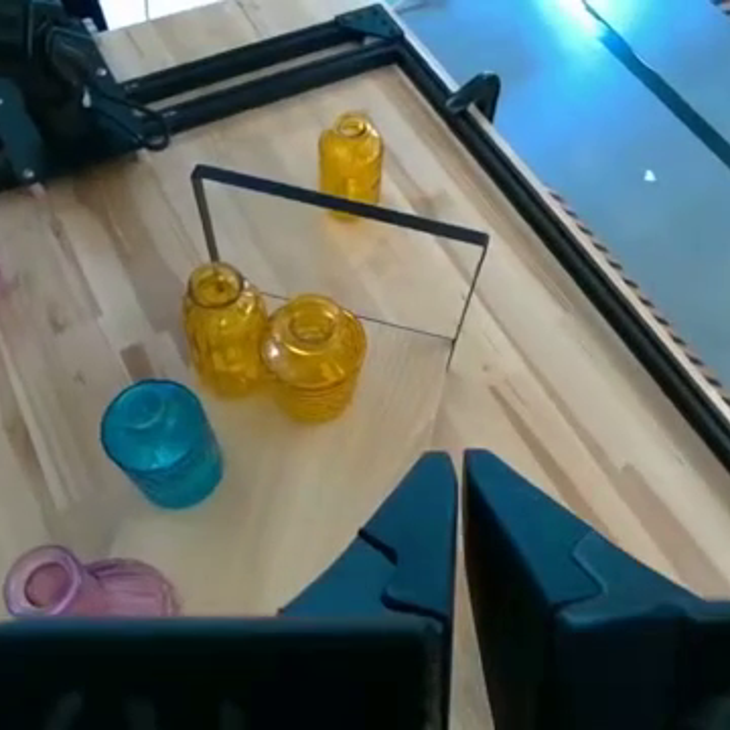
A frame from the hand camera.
Input: Find the distance between the yellow vase seen at 226,317 and the camera.
Options: 60.8 centimeters | 86.1 centimeters | 121.9 centimeters | 42.9 centimeters
Output: 42.9 centimeters
Input: Estimate the yellow vase seen at 226,317's real width, not how big it looks in the image.
Options: 5.2 centimeters | 1.6 centimeters | 2.9 centimeters
Output: 5.2 centimeters
